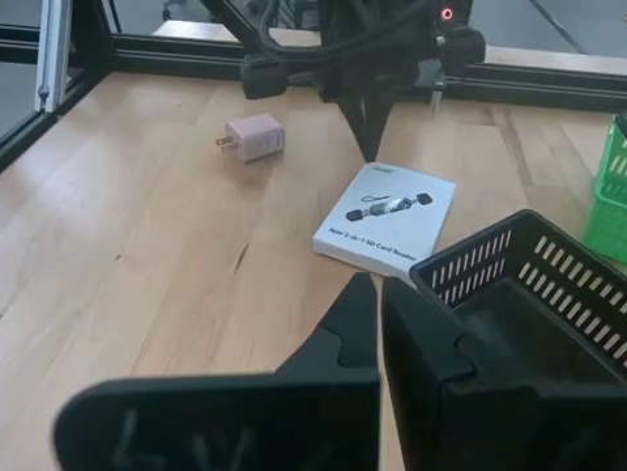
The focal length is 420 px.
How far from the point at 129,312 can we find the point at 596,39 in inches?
152.75

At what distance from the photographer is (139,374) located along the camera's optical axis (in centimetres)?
25.3

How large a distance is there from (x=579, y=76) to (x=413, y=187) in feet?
1.16

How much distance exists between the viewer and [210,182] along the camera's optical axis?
0.38 m

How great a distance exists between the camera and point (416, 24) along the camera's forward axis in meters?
0.26

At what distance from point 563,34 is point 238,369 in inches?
149.13

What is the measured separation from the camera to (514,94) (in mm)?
500

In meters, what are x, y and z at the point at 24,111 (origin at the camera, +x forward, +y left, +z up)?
(0.456, 0.296, 0.127)

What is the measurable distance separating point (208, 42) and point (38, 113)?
0.703 feet

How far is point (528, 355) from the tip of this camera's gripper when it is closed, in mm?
201

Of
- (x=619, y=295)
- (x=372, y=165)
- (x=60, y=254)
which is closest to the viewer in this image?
(x=619, y=295)

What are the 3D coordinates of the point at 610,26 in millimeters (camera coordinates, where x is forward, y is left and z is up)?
(3226, -2433, 1707)

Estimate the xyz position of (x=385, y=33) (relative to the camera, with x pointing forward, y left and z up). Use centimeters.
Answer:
(26.8, -4.7, 13.0)

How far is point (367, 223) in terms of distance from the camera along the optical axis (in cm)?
32.4

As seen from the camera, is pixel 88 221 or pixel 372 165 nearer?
pixel 88 221

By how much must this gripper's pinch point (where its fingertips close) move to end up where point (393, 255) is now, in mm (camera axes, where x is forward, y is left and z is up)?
(193, -39, 3)

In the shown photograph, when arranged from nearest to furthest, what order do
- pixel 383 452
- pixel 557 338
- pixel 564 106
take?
1. pixel 383 452
2. pixel 557 338
3. pixel 564 106

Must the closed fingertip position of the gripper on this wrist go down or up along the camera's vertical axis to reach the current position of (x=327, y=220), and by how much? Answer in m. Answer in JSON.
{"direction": "up", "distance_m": 0.030}

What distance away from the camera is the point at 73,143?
42.8 centimetres

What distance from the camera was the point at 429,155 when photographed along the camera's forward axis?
423mm

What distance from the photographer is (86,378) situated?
25.2 centimetres

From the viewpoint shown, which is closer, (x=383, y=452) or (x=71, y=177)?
(x=383, y=452)

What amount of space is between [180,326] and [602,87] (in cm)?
58.4

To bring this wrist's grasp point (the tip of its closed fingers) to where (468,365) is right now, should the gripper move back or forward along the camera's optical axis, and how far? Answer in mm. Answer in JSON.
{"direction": "back", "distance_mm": 45}

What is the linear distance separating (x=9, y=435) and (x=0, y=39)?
52.2cm

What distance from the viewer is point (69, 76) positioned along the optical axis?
1.620 ft
